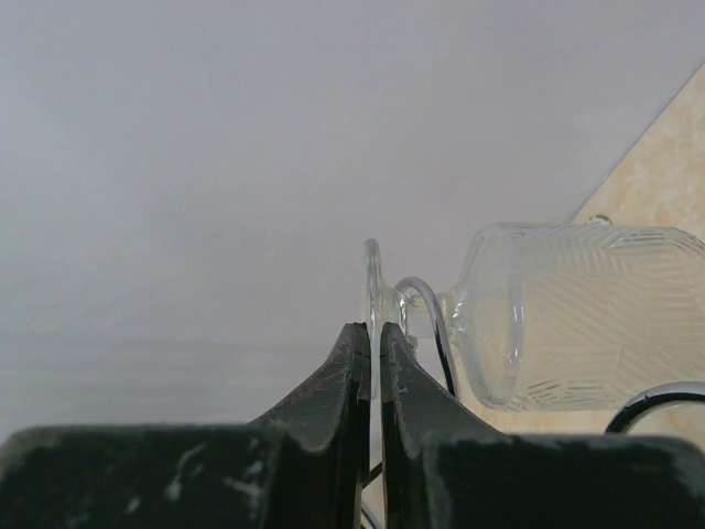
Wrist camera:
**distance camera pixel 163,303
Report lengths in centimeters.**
Estimated at 51.2 cm.

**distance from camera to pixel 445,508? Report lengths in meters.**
0.031 m from the camera.

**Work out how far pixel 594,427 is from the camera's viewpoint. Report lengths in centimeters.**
Roughly 44.4 cm from the viewpoint.

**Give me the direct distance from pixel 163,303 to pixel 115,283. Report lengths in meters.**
approx 0.051 m

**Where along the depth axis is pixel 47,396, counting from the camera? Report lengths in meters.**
I'd say 0.578 m.

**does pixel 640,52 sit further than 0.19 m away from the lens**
Yes.

